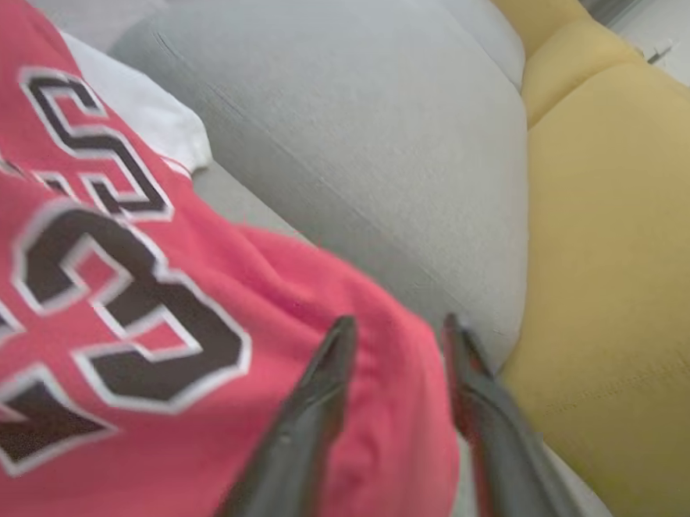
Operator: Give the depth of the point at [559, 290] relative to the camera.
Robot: 51.9 cm
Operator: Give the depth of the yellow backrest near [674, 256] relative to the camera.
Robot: 40.1 cm
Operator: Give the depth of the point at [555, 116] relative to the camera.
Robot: 111.8 cm
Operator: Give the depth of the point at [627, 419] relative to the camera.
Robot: 36.8 cm
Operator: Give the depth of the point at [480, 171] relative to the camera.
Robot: 58.1 cm
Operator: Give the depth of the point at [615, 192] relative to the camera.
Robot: 58.3 cm
